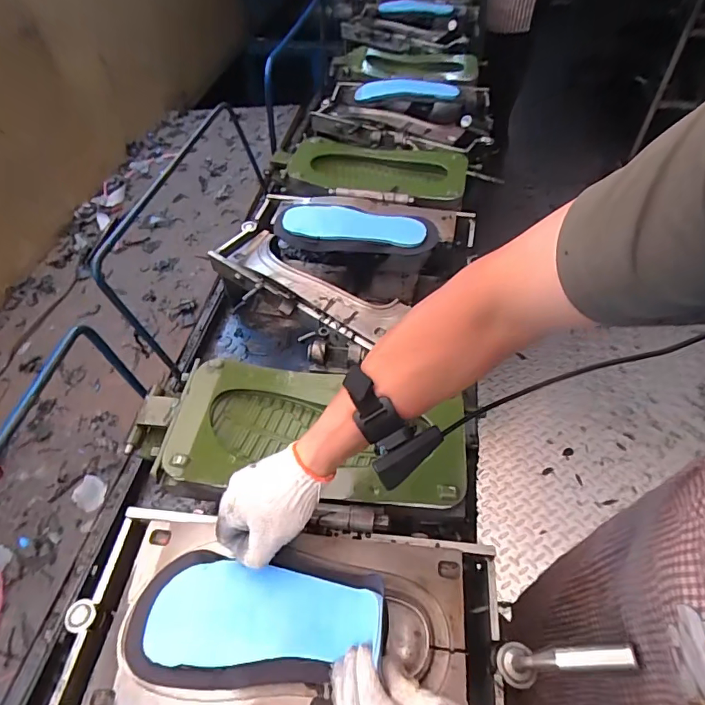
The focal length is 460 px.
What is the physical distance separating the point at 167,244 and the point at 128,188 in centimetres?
27.8

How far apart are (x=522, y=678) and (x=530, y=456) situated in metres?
1.12

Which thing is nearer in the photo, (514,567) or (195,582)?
(195,582)

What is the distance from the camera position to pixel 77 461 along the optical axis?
2.498 ft

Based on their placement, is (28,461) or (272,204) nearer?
(28,461)

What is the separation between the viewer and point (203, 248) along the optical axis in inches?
41.93

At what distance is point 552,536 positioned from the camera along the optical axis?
1285 millimetres

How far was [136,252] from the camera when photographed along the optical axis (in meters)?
1.09

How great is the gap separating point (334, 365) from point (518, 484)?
1013 millimetres

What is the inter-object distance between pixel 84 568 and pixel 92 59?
128.4 centimetres

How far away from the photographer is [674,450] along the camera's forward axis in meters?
1.45

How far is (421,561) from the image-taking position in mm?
464

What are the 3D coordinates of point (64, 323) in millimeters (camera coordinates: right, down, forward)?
(-596, -61, 958)

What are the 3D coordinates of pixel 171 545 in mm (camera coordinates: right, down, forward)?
(-186, 199, 476)

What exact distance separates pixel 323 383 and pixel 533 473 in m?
1.05

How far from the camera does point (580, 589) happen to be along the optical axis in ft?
1.71

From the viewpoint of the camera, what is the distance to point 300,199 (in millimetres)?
875

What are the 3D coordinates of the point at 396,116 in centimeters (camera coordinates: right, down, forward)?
(10.4, -55.6, 109.0)

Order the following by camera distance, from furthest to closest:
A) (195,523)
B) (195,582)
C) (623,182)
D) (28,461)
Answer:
(28,461) > (195,523) > (195,582) > (623,182)

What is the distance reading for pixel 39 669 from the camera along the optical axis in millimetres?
529

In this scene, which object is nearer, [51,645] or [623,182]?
[623,182]

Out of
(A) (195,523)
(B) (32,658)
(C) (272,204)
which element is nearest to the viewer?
(A) (195,523)

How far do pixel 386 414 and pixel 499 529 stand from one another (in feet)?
3.56
